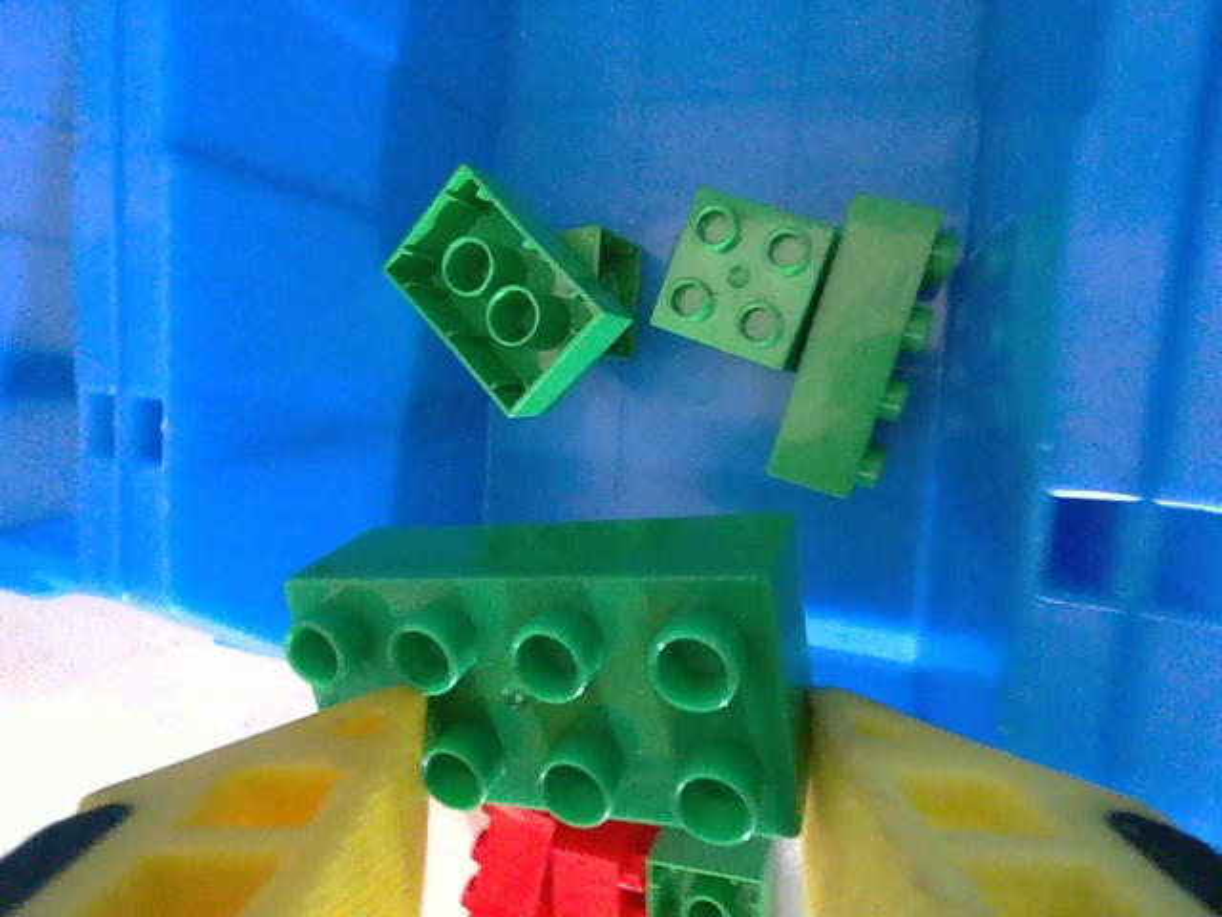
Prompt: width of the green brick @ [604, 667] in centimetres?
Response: I'd estimate 3.5 centimetres.

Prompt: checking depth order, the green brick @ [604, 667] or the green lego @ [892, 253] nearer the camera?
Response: Going with the green brick.

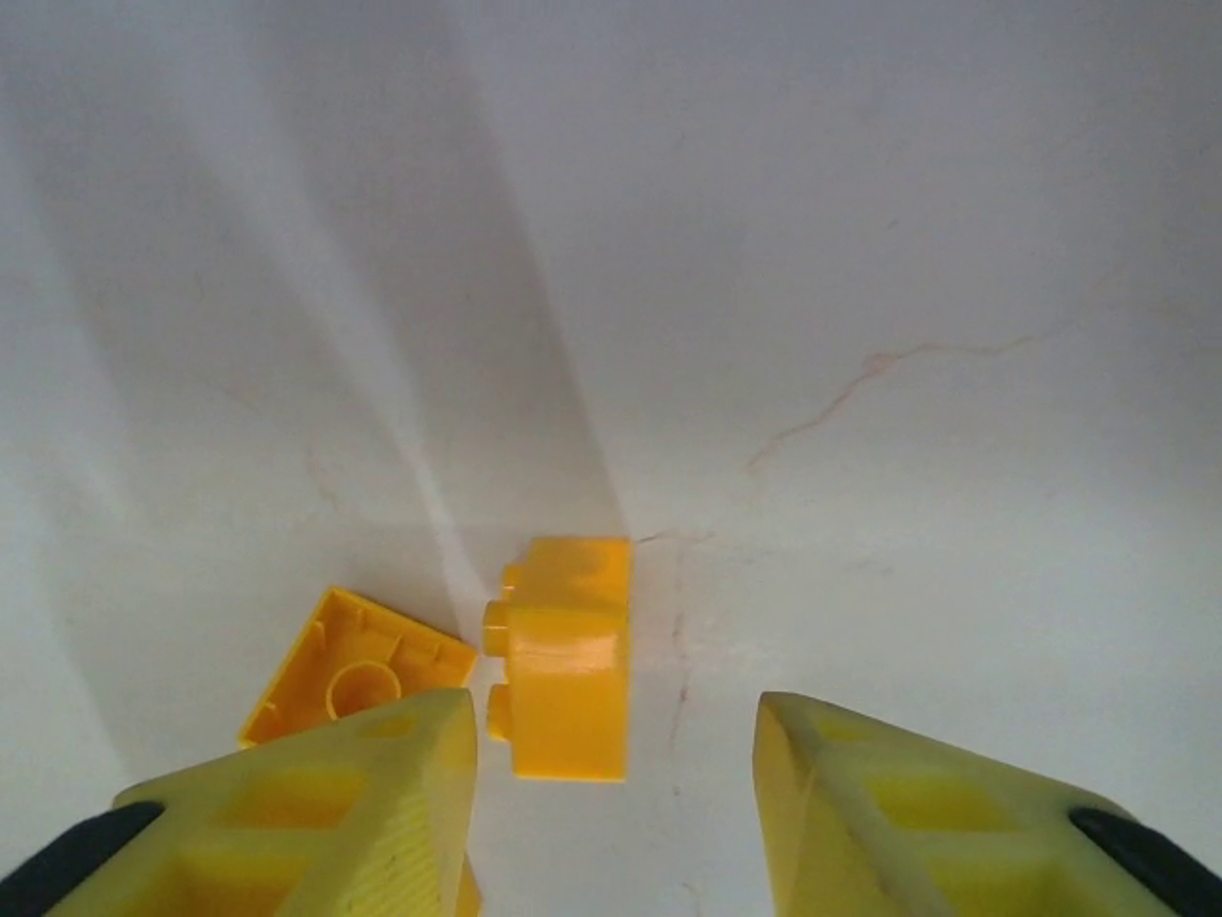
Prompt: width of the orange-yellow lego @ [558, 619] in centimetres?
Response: I'd estimate 1.9 centimetres.

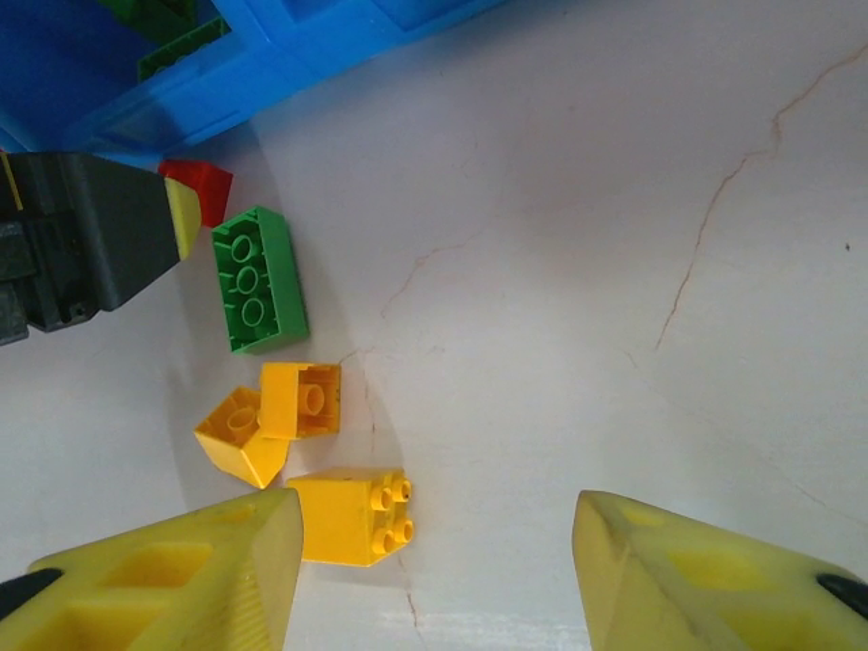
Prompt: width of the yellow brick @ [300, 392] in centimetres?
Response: I'd estimate 3.5 centimetres.

